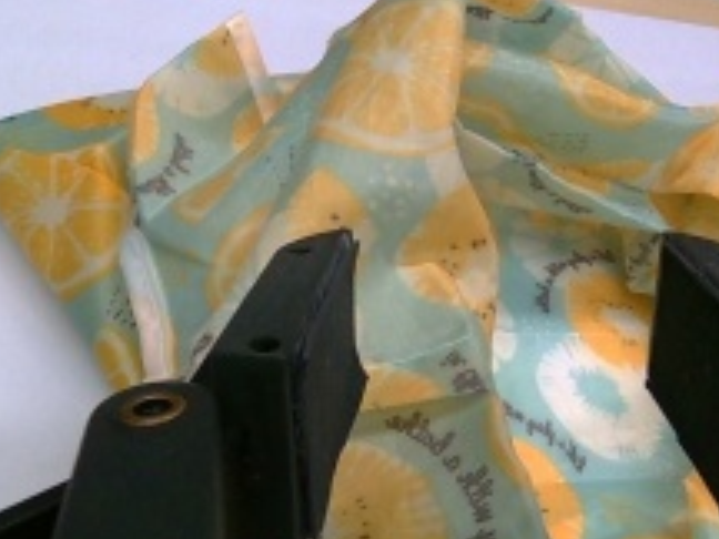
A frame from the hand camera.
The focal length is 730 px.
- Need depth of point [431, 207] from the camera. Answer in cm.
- about 16.2 cm
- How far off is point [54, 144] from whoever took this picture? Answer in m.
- about 0.222 m
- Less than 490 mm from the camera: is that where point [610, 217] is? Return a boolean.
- true
